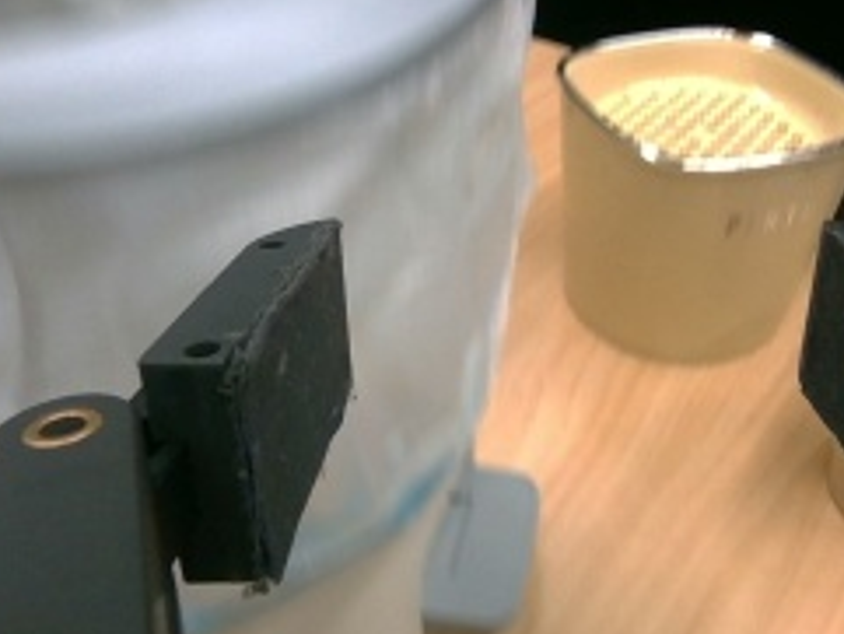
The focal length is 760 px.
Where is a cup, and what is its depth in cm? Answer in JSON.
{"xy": [719, 131], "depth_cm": 40.5}
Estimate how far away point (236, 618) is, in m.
0.189
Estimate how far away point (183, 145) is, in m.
0.108
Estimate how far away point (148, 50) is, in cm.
11.1
